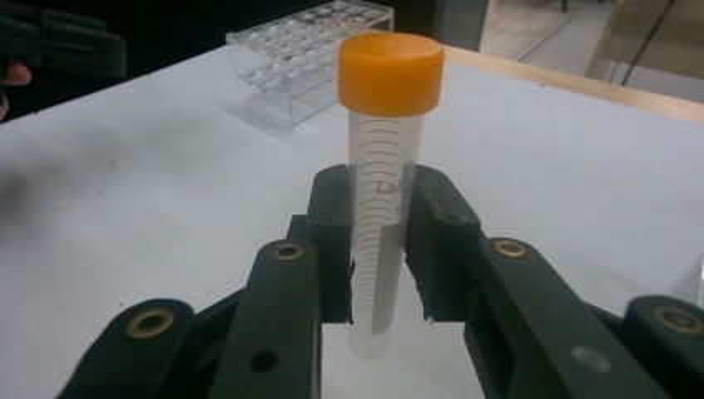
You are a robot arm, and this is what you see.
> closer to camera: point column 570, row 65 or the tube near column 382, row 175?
the tube near column 382, row 175
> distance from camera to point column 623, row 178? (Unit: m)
0.281 m
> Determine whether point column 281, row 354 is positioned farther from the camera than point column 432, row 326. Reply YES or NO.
NO
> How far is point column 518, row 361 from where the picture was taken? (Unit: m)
0.055 m
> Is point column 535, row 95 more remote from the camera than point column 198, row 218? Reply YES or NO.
YES
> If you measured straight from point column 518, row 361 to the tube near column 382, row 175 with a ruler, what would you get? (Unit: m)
0.041 m
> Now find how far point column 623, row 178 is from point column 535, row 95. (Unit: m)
0.139 m
